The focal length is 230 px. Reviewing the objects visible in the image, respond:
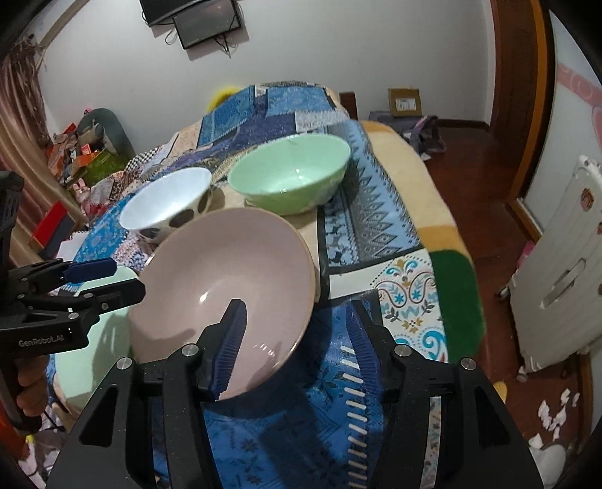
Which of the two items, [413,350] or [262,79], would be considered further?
[262,79]

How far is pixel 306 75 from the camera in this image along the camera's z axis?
1166mm

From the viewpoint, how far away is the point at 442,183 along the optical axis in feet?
3.407

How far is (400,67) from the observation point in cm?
107.9

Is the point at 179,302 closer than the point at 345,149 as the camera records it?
Yes

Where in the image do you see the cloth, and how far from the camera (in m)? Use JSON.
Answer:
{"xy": [286, 433], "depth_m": 0.123}

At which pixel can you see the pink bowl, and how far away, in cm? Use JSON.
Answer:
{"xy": [233, 286], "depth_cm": 20.4}

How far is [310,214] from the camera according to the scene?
0.773ft

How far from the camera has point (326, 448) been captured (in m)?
0.113

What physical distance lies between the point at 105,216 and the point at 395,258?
554 mm

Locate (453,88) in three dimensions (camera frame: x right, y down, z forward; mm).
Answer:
(1207, -1225, 1124)

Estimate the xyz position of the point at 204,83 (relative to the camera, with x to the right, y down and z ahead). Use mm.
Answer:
(-582, -1082, 1146)

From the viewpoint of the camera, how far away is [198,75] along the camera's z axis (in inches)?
43.02

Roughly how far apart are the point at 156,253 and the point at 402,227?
0.224m

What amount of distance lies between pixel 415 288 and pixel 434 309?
0.021m

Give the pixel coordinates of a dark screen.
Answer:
(206,22)

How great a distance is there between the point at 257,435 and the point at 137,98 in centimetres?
190.1

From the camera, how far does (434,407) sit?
0.336 ft

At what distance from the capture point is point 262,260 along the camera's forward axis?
0.194 meters

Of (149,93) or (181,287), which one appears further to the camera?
(149,93)
